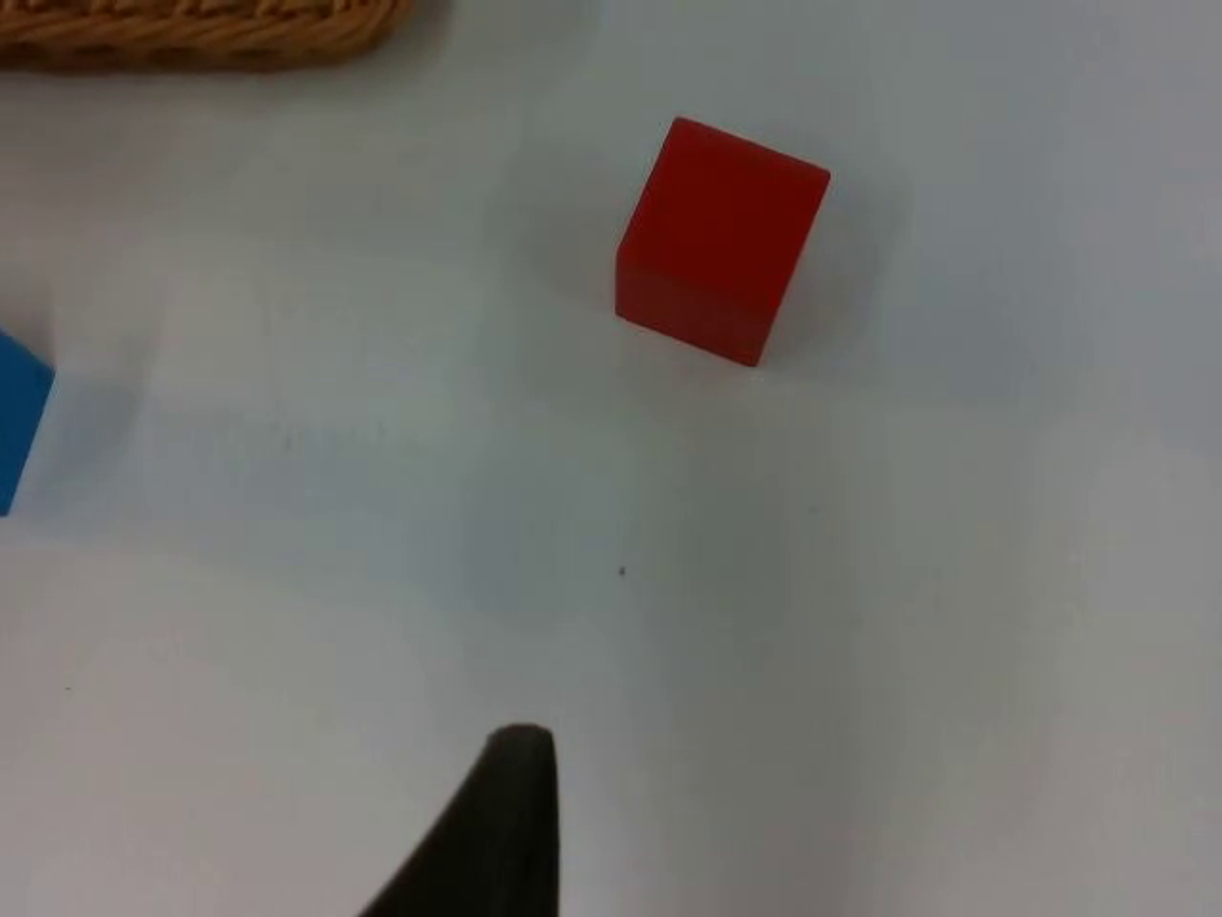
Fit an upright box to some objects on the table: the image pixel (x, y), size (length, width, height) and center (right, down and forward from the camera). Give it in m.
1. red cube: [709, 253]; [0.049, 0.047, 0.048]; [0.031, -0.061, 0.354] m

